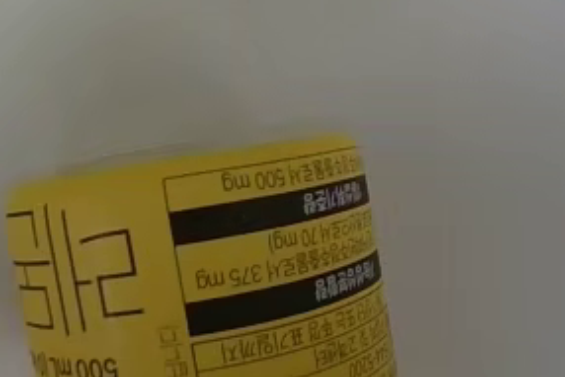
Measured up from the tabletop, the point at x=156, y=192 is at 6.4 centimetres.
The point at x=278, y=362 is 6.2 centimetres above the tabletop.
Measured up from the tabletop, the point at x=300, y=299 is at 6.1 centimetres.
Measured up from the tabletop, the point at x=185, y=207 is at 6.4 centimetres.
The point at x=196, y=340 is 6.4 centimetres above the tabletop.
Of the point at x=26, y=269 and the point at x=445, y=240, the point at x=26, y=269 is higher.
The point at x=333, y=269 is 5.7 centimetres above the tabletop.
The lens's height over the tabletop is 17.5 centimetres.
